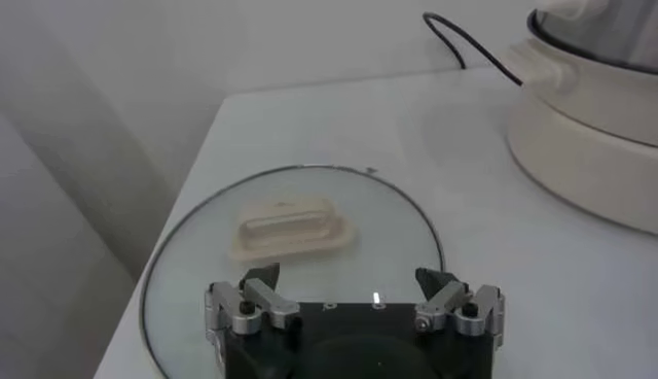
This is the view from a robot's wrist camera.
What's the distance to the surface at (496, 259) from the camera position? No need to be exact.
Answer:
about 31 cm
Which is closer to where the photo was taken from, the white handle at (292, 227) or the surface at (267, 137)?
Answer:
the white handle at (292, 227)
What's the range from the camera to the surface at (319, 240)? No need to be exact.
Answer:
about 30 cm
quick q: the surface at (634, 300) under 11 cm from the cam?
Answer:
no
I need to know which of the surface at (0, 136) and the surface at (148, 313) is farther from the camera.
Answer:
the surface at (0, 136)
